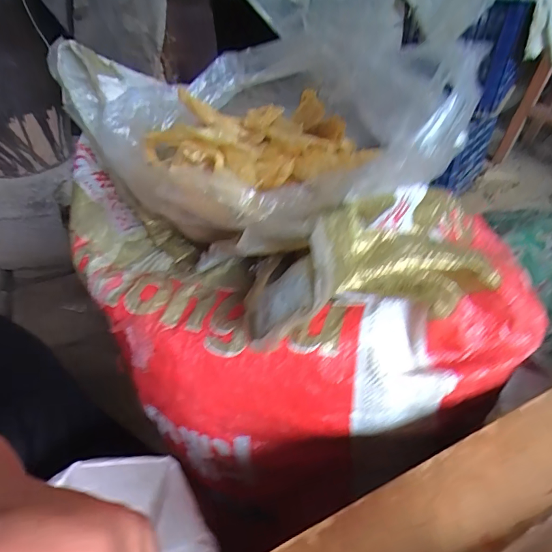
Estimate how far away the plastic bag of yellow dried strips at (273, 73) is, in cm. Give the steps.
Edge pixels: (64, 105), (480, 94)
Real span ≈ 33.5 cm
Span in the image = sqrt((480 - 64)^2 + (105 - 94)^2) = 416 px
Focal length ≈ 420 px
Distance from the camera = focal length * real span / span in the image = 420 * 33.5 / 416 = 33.8 cm
